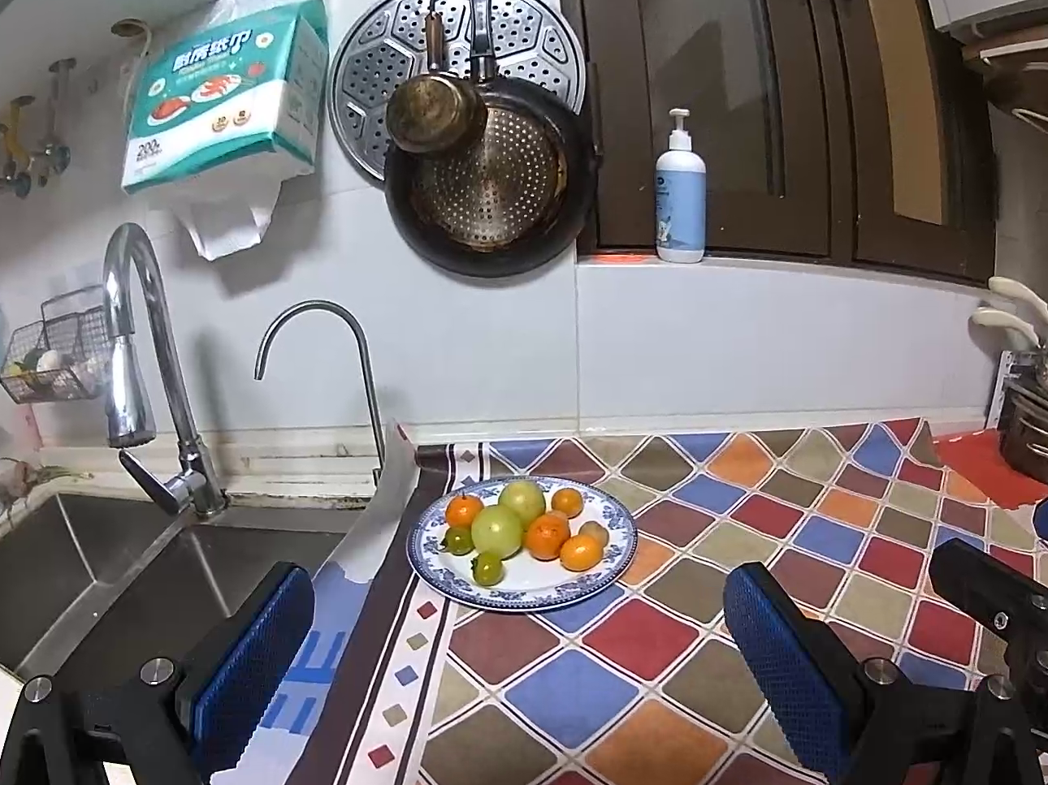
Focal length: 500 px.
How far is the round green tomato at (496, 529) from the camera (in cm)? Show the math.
Physical size: about 4.6 cm
Opposite edges: (473, 522), (521, 538)
Size in the image = sqrt((521 - 473)^2 + (538 - 522)^2) = 51 px
Depth = focal length * physical size / size in the image = 500 * 4.6 / 51 = 45.1 cm
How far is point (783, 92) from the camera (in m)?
0.497
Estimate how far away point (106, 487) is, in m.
0.622
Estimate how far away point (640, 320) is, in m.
0.565
